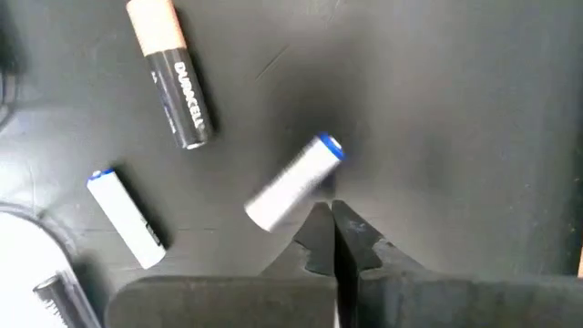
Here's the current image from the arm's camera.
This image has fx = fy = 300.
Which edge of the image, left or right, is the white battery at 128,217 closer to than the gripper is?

left

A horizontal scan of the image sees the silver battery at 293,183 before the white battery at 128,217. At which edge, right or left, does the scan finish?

left

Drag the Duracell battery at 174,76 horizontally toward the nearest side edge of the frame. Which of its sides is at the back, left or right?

right

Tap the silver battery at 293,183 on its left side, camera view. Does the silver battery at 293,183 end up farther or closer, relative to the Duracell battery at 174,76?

farther

